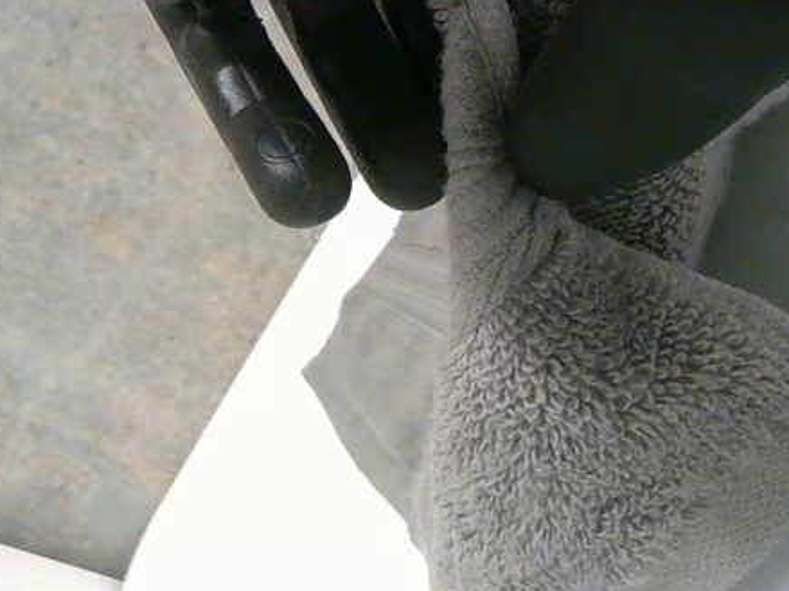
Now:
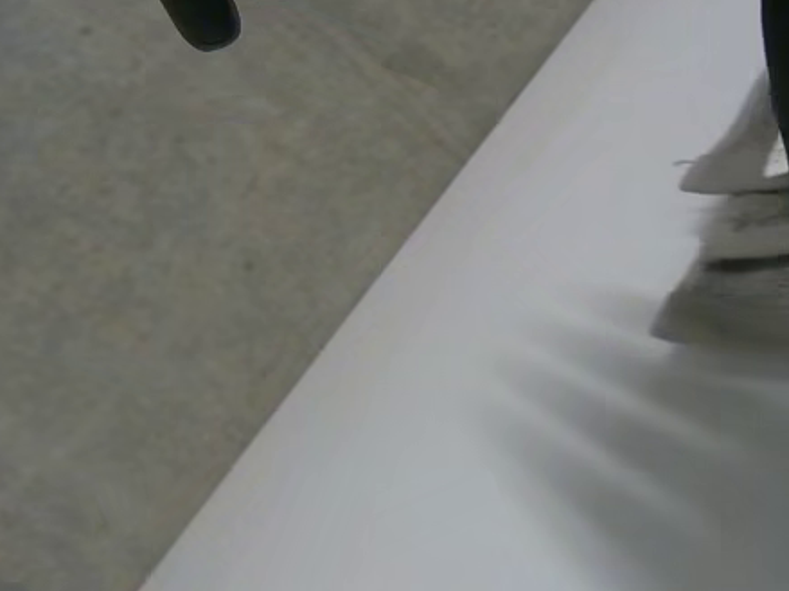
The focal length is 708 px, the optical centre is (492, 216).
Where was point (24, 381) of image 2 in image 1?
[28, 297]
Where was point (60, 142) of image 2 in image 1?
[23, 57]
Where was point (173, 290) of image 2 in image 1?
[161, 196]
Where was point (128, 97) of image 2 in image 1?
[85, 5]
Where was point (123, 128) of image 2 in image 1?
[85, 37]
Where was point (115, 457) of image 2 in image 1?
[129, 362]
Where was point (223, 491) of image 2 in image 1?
[238, 383]
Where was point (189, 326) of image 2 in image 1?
[182, 230]
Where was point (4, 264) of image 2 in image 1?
out of view
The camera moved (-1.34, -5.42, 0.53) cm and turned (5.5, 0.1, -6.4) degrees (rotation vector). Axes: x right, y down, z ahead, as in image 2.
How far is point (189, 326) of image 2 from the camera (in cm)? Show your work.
Match in image 1: (182, 230)
Lens distortion: small
With the camera's turn undone = (182, 230) rotated by (-5.5, -0.1, 6.4) degrees = (176, 263)
Disparity in y = 263 − 326 = -63 px
Pixels from centre = 263 − 216 = 47 px
Depth = (focal length × move down − pixels from centre × move ahead) / disparity = (708 × (-5.42) − 47 × 0.53) / (-63) = (-3837.36 − 24.91) / (-63) = -3862.27 / (-63) = 61.3 cm
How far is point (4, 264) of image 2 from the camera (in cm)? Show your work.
Match in image 1: out of view, so can't triangulate
Estimated depth ≈ 54.9 cm
